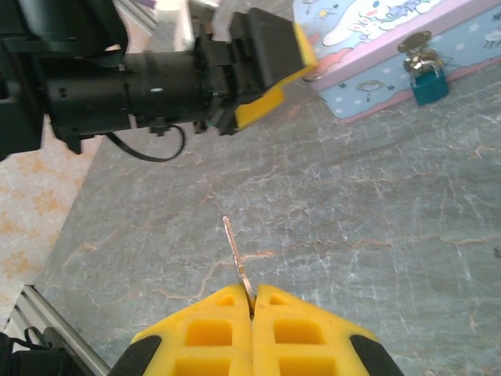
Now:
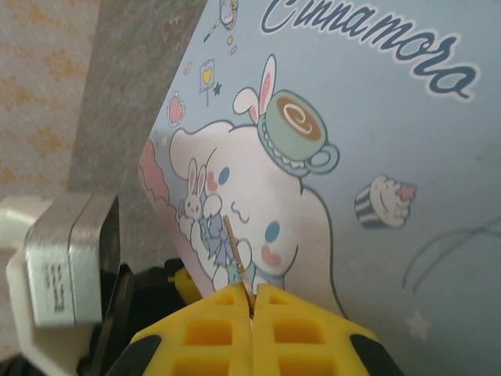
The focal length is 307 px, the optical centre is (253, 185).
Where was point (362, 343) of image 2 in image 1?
on the gripper
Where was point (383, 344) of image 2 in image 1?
on the gripper
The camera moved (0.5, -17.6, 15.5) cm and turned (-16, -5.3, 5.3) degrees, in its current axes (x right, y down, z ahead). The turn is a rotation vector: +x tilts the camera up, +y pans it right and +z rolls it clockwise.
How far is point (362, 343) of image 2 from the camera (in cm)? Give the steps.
Match in image 1: it moves with the camera, so can't triangulate
Depth ~ 6.1 cm
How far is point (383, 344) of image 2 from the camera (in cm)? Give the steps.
Match in image 1: it moves with the camera, so can't triangulate
Depth ~ 8.1 cm
